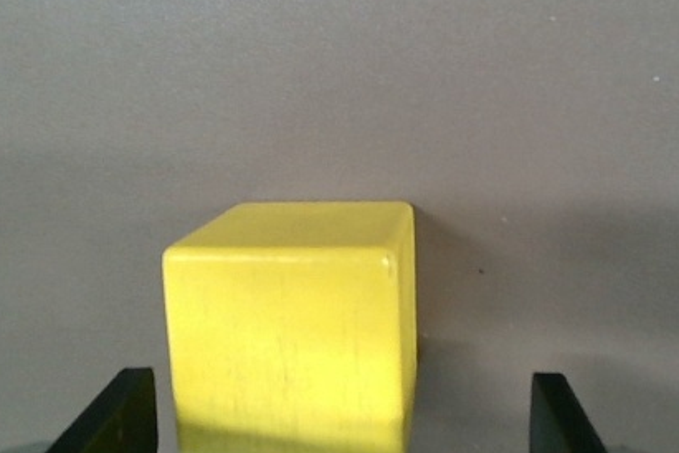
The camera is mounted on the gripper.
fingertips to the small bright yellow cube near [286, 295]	1.9 inches
